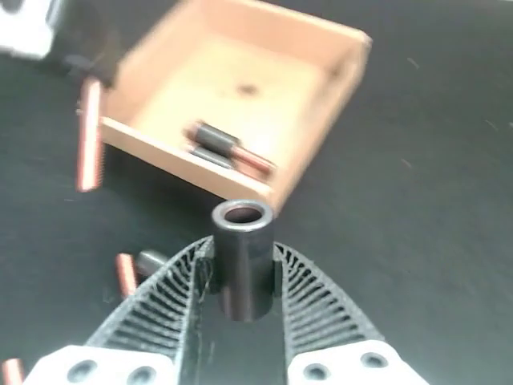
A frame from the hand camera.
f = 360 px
The image puts the black sleeve at [241, 257] at a depth of 11.5 cm.
The true width of the black sleeve at [241, 257] is 2.0 cm.
Physically, the black sleeve at [241, 257] is about 4.3 cm in length.
The depth of the box at [241, 89] is 30.8 cm.
